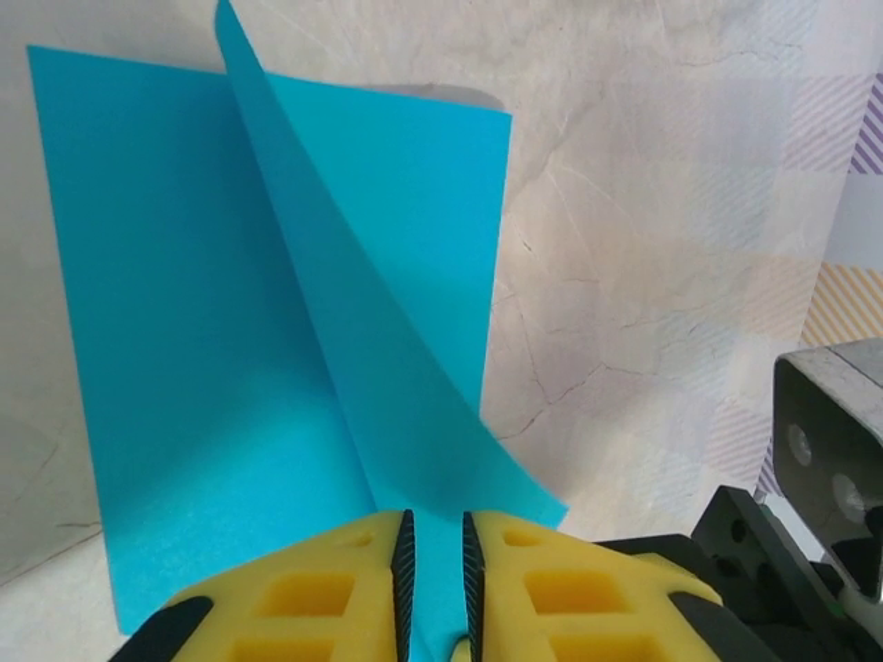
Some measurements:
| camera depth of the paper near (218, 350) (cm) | 9 |
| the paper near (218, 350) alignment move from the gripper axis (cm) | 4 to the left; 3 up |
